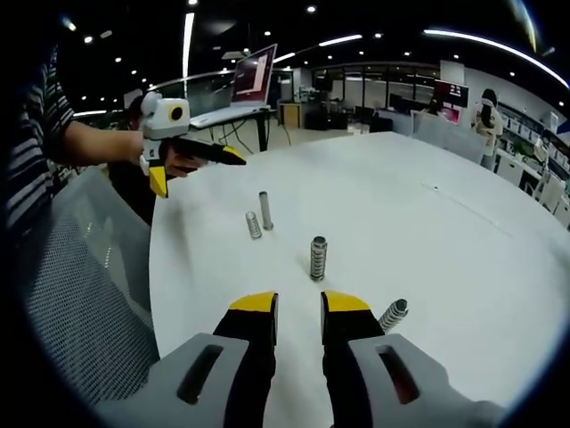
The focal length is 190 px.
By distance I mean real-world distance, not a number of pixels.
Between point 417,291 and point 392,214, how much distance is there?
0.156m

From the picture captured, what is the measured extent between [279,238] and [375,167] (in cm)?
36.9

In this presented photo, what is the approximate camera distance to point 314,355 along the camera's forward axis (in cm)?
12.8

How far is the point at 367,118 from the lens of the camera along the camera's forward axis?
4168 millimetres

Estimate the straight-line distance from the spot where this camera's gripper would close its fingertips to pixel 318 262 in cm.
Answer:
6.7

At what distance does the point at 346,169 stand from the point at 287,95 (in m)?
5.524

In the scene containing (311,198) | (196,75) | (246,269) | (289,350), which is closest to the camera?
(289,350)

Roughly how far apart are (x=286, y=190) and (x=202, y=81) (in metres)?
5.506

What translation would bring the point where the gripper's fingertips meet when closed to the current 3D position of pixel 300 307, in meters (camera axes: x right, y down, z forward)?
(0.005, 0.034, 0.046)

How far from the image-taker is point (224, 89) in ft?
13.818

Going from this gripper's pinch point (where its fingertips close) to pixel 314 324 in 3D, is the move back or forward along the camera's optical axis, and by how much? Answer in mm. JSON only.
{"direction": "forward", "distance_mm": 29}

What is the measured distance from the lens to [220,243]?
25.5 centimetres

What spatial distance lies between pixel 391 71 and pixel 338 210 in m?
5.289

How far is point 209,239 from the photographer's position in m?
0.263

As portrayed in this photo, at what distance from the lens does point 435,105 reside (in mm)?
1706

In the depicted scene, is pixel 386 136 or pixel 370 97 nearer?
pixel 386 136

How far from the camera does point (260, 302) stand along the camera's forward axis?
0.091 metres

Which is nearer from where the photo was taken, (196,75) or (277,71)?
(196,75)

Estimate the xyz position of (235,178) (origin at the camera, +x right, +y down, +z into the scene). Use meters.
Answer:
(-0.139, -0.080, 0.447)

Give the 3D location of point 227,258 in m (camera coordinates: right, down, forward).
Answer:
(-0.084, 0.062, 0.232)

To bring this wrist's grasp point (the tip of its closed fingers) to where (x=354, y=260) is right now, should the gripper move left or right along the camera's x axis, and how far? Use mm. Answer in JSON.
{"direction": "right", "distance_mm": 73}

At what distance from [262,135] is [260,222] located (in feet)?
2.221

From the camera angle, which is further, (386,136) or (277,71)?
(277,71)

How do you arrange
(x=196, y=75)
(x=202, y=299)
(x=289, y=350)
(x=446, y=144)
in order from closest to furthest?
(x=289, y=350)
(x=202, y=299)
(x=446, y=144)
(x=196, y=75)

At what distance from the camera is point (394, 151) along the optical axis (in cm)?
63.0

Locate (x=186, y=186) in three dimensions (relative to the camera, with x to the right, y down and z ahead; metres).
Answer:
(-0.275, -0.063, 0.436)

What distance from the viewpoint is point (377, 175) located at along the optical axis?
0.434 metres
